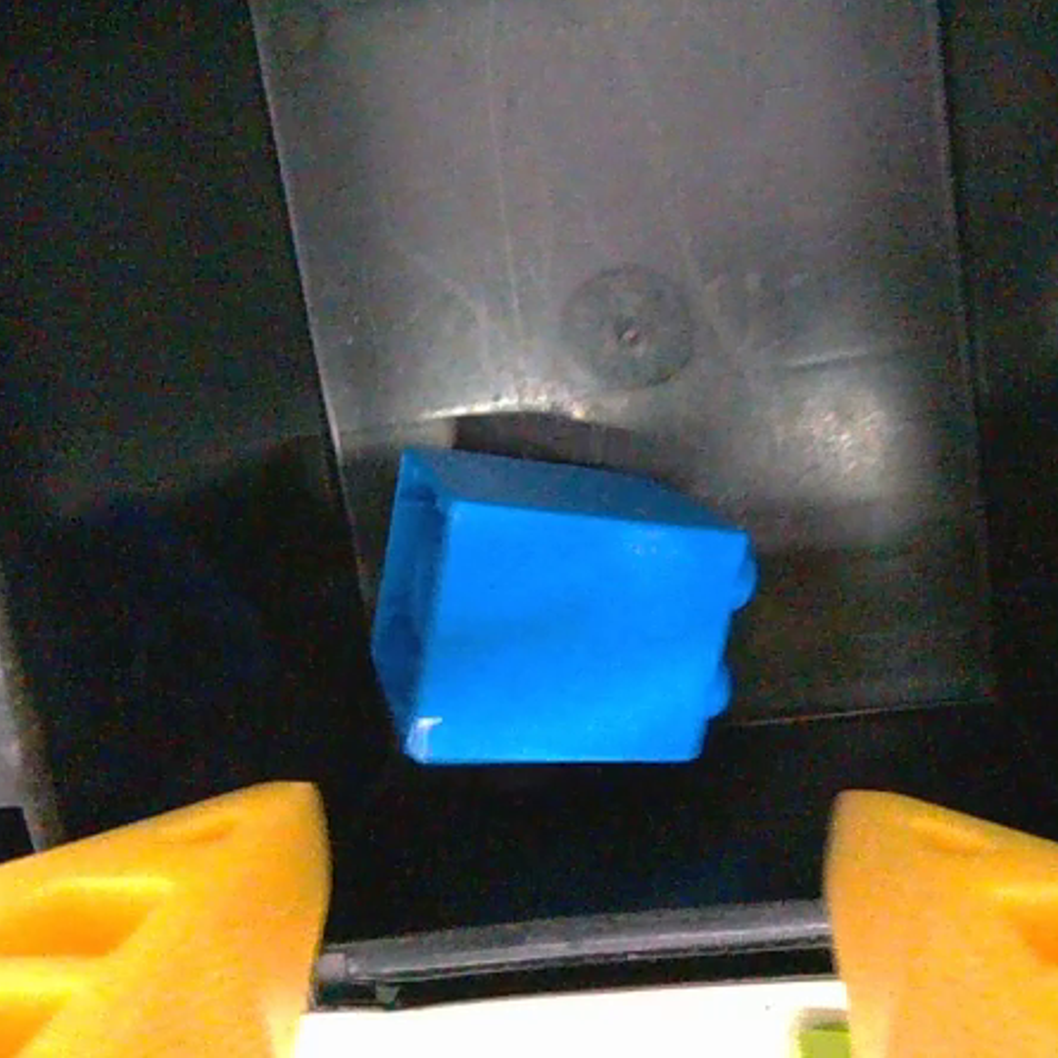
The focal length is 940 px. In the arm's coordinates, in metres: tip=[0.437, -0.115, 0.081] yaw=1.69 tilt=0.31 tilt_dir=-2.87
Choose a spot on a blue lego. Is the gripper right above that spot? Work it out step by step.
Blue lego: pixel (557, 607)
Spot straight below the gripper: (584, 755)
Gap right in the image: about -0.003 m
Gap up in the image: about 0.018 m
Image right, in the arm's axes = (cos(yaw), sin(yaw)) = (cos(1.69), sin(1.69)) = (-0.119, 0.993)
Image up, in the arm's axes = (-sin(yaw), cos(yaw)) = (-0.993, -0.119)
Move = gap right * image right + gap up * image up = -0.003 * (-0.119, 0.993) + 0.018 * (-0.993, -0.119) = (-0.018, -0.005) m
Goal = tip + move = (0.437, -0.115) + (-0.018, -0.005) = (0.419, -0.120) m
Distance to move = sqrt((-0.018)^2 + (-0.005)^2) = 0.019 m
Lined up (within 0.02 m)? 0.019 < 0.02, so yes
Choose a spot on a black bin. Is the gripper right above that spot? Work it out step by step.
Black bin: pixel (633, 229)
Spot straight below the gripper: (584, 755)
Gap right in the image: about 0.005 m
Gap up in the image: about 0.066 m
Image right, in the arm's axes = (cos(yaw), sin(yaw)) = (cos(1.69), sin(1.69)) = (-0.119, 0.993)
Image up, in the arm's axes = (-sin(yaw), cos(yaw)) = (-0.993, -0.119)
Move = gap right * image right + gap up * image up = 0.005 * (-0.119, 0.993) + 0.066 * (-0.993, -0.119) = (-0.066, -0.003) m
Goal = tip + move = (0.437, -0.115) + (-0.066, -0.003) = (0.371, -0.118) m
Distance to move = sqrt((-0.066)^2 + (-0.003)^2) = 0.066 m
Lined up (within 0.02 m)? 0.066 >= 0.02, so no
